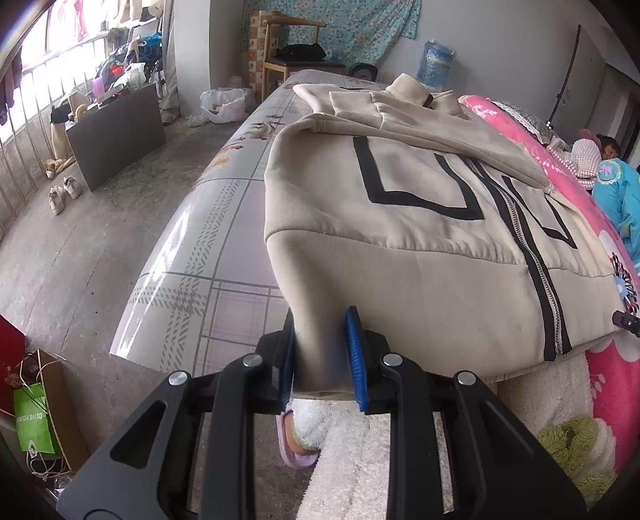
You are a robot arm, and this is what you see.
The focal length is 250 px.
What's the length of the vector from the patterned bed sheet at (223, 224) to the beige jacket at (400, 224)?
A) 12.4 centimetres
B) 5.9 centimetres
A
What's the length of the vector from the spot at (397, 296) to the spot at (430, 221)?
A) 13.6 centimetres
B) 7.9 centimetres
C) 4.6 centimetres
B
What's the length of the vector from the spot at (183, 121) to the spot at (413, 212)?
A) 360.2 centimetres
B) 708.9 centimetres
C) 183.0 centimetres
C
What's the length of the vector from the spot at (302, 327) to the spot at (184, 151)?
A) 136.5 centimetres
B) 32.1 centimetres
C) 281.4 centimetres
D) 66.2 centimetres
A
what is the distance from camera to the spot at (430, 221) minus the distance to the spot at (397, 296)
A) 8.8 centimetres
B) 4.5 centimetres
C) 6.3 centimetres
B
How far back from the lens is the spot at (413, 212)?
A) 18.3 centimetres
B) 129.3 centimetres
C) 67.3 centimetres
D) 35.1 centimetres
A
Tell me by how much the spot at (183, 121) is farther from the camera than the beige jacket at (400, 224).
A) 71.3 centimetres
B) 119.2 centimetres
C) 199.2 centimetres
B
